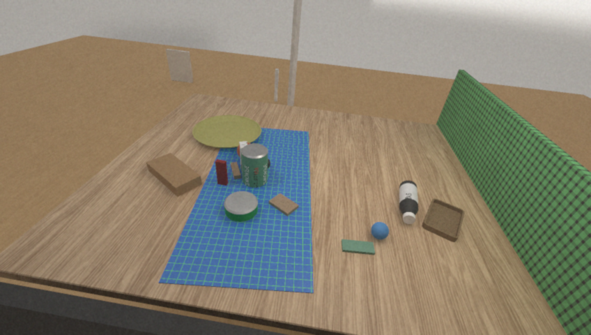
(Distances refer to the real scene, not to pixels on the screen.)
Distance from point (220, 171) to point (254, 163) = 10.2 cm
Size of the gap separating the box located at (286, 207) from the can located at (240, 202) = 3.3 cm
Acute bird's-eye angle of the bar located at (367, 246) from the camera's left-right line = 4°
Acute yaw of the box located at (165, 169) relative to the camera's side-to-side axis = 41°
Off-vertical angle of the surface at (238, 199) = 90°
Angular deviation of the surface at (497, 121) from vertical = 0°
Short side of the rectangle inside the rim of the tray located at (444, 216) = 7.7 cm
